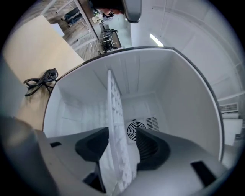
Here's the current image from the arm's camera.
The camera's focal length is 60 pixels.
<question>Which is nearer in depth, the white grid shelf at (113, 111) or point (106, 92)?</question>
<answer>The white grid shelf at (113, 111) is in front.</answer>
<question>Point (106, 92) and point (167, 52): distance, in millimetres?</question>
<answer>About 248 mm.</answer>
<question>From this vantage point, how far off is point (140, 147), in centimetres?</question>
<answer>The camera is 7.4 cm from point (140, 147).</answer>
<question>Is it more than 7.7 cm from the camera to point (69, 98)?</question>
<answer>yes</answer>
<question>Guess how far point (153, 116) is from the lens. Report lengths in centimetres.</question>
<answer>Roughly 23.4 cm from the viewpoint.</answer>
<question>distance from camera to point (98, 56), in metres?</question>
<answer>That's 0.127 m.</answer>
